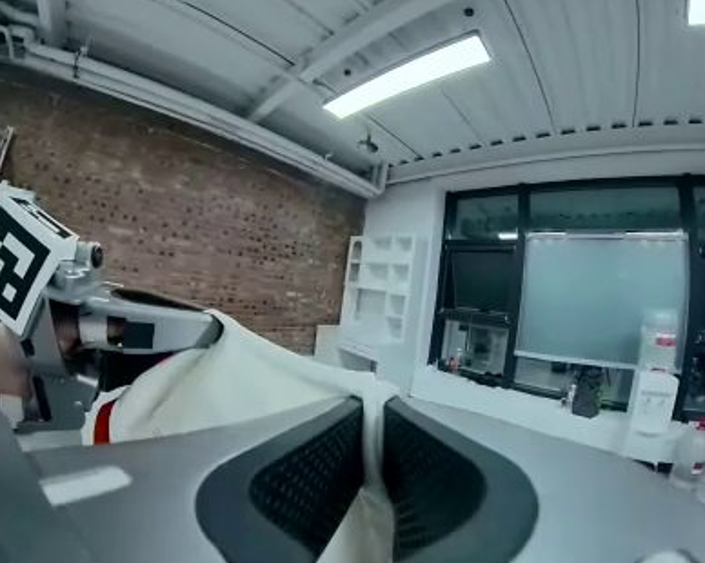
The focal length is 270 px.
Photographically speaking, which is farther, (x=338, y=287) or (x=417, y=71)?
(x=338, y=287)

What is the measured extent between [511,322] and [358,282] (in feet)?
5.79

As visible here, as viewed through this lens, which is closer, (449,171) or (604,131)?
(604,131)

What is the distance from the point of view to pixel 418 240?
9.200 feet

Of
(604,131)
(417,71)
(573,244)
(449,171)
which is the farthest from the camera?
(449,171)

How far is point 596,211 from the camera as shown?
199.8 centimetres

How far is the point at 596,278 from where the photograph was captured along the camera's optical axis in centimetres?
196.2

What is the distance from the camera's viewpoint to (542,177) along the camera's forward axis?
7.450 feet

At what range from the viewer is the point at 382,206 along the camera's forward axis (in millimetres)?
3497

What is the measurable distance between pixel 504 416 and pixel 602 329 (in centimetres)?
121.1

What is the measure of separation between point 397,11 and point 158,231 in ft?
7.65

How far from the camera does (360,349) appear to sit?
8.683ft

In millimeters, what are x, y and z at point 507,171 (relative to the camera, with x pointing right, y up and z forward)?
(1561, 1108, 2370)

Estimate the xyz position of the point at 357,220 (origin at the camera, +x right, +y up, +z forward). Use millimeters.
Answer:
(55, 820, 3625)

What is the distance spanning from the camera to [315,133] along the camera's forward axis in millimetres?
2735

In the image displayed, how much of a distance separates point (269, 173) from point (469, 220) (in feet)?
7.62

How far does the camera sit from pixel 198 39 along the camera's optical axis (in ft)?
4.76

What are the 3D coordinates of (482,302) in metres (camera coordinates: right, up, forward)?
(1.427, -0.246, 2.815)

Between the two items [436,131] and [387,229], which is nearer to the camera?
[436,131]

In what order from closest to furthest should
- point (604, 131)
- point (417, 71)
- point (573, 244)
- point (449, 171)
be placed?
1. point (417, 71)
2. point (604, 131)
3. point (573, 244)
4. point (449, 171)

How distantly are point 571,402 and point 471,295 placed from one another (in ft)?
4.92

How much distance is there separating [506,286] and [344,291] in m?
1.91

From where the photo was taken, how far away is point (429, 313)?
3004 mm
